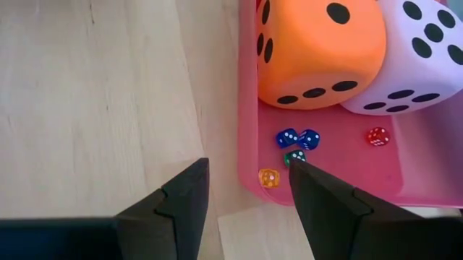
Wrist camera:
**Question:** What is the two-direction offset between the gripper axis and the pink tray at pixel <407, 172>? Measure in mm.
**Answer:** right 168mm, down 66mm

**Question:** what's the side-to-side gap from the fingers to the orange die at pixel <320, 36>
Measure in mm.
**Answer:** right 46mm

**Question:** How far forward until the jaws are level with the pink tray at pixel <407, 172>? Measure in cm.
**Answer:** ~11cm

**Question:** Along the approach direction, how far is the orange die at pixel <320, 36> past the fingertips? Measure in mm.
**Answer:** ~61mm

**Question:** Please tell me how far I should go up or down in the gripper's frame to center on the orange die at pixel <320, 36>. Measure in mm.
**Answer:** up 59mm

